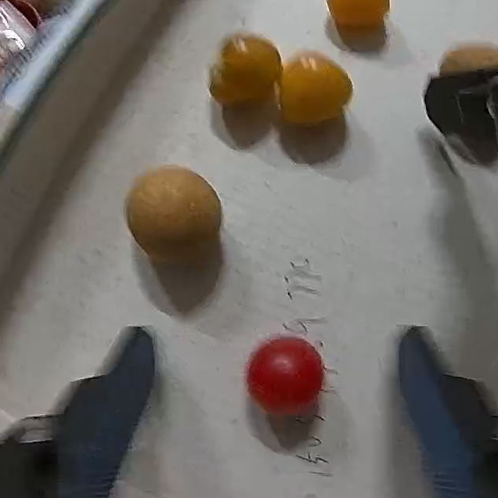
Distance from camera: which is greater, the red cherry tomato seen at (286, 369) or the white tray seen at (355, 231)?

The white tray is the more distant one.

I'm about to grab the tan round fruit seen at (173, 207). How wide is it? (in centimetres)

It measures about 2.5cm.

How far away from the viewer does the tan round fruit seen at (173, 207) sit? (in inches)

4.7in or so.

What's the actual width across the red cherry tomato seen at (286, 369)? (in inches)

Best guess: 0.7in.

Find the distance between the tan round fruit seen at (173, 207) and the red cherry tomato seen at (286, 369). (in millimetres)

My estimate is 49mm.

